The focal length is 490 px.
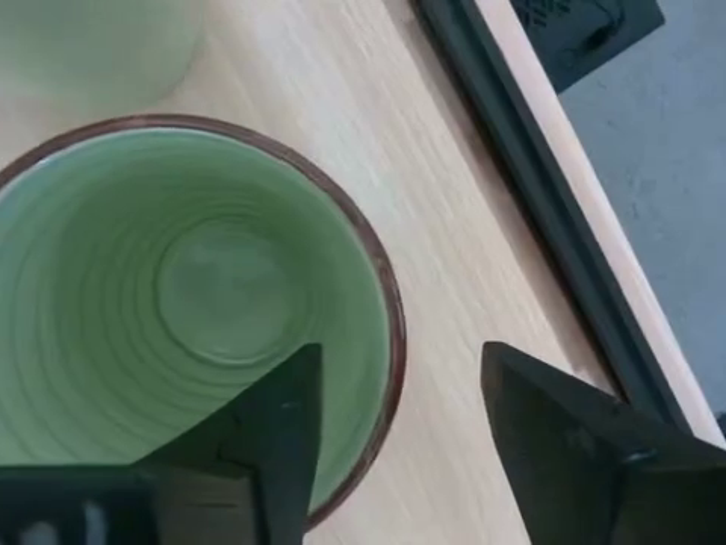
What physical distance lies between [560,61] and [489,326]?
410mm

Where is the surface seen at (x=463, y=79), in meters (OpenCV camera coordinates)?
(0.041, -0.078, 0.200)

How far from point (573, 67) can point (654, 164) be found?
757 mm

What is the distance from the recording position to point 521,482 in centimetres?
8.7

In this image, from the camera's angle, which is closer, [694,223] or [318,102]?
[318,102]

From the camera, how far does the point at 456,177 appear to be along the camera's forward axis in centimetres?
19.9

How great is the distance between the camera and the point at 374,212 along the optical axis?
0.197 metres

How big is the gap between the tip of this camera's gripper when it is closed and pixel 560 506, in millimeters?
44

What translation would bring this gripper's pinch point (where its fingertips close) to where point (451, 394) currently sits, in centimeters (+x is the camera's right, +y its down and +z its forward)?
(2.9, 3.3, 10.3)

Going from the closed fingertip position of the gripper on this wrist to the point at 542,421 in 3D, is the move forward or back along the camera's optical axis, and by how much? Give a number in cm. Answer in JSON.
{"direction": "back", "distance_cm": 3.1}

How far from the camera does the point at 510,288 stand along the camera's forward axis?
0.692 feet

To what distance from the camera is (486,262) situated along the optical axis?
0.203 metres

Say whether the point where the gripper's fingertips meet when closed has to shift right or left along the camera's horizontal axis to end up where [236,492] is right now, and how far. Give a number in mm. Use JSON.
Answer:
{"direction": "left", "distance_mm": 23}

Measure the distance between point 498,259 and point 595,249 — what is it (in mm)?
57

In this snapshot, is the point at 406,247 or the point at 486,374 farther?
the point at 406,247

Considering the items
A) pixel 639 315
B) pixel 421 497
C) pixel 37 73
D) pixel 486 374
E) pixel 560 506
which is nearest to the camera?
pixel 560 506

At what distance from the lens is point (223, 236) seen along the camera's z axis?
185 millimetres

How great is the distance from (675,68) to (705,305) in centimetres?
54.8

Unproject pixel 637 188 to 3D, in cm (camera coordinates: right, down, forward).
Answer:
(62.2, -19.0, 112.0)

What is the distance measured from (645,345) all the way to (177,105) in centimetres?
24.1

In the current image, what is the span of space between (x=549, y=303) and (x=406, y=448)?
0.090 meters

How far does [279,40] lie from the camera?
19.4 cm

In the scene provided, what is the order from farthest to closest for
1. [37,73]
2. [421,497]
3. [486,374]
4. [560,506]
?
[421,497] → [37,73] → [486,374] → [560,506]

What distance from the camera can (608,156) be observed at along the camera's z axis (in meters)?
1.097

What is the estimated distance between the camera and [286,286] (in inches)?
7.52

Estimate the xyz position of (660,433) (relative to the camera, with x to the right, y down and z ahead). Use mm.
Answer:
(39, 21, 65)
